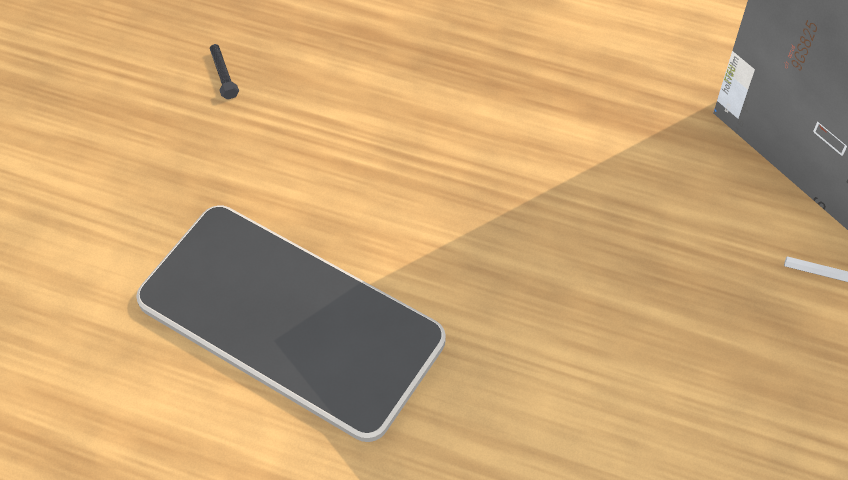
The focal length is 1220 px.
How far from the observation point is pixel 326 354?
612 millimetres

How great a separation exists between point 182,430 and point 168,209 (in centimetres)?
13.2

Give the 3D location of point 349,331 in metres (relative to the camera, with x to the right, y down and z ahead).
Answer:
(-0.038, 0.047, 0.618)

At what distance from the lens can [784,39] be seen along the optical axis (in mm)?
612

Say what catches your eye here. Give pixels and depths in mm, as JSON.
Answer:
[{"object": "phone", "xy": [293, 321], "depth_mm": 622}]

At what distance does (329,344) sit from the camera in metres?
0.615

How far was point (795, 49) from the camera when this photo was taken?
1.999 feet

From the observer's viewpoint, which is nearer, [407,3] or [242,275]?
[242,275]

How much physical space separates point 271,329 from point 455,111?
6.86 inches

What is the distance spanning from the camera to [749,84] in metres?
0.656

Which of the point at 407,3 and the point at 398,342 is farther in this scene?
the point at 407,3

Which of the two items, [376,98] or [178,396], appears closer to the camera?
[178,396]

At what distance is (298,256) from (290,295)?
0.078 ft

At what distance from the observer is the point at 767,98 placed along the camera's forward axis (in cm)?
64.9

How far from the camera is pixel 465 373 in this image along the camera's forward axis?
61.4 cm

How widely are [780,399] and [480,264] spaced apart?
16.7 centimetres

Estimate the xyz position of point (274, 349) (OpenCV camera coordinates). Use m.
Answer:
(-0.075, 0.055, 0.614)

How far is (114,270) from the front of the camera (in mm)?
649
